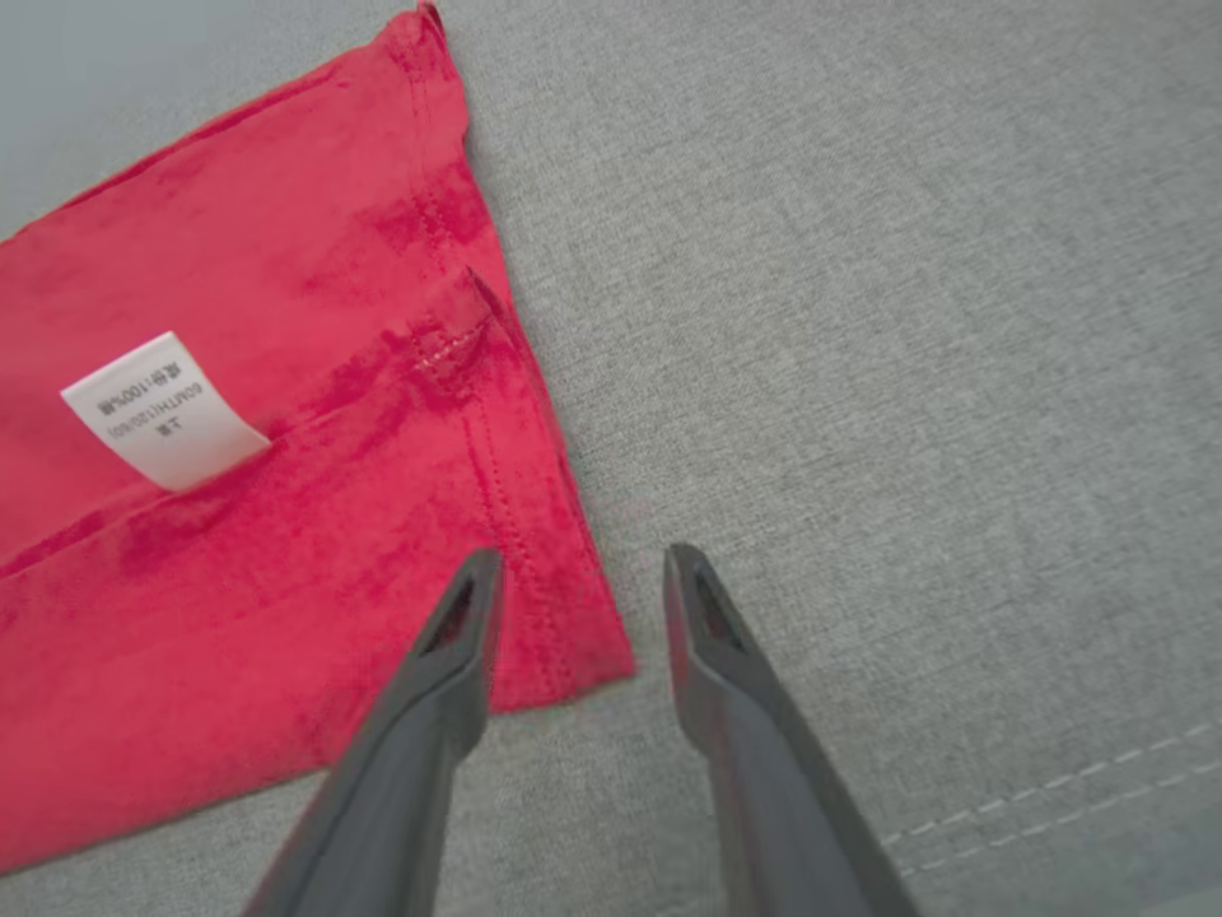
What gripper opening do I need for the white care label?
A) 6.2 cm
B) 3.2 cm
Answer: B) 3.2 cm
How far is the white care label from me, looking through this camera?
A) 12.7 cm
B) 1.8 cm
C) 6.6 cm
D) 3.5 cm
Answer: A) 12.7 cm
